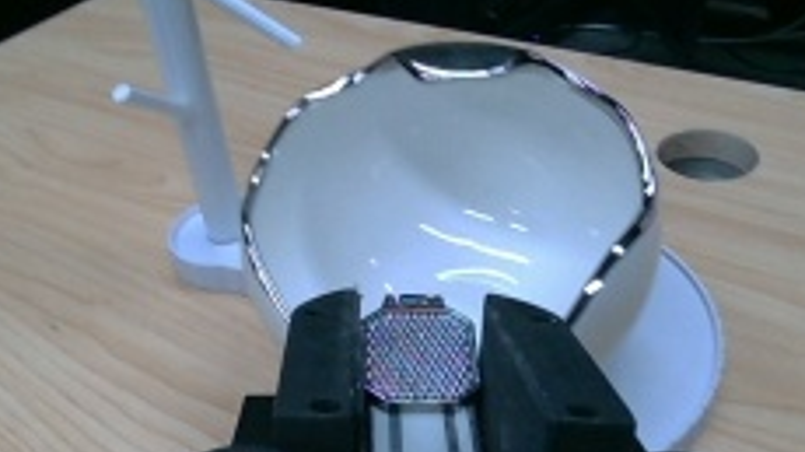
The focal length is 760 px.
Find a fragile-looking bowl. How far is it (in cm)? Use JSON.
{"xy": [456, 169], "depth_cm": 30.2}
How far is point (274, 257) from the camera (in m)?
0.27
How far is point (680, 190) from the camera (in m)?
0.38
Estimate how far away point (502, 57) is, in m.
0.24
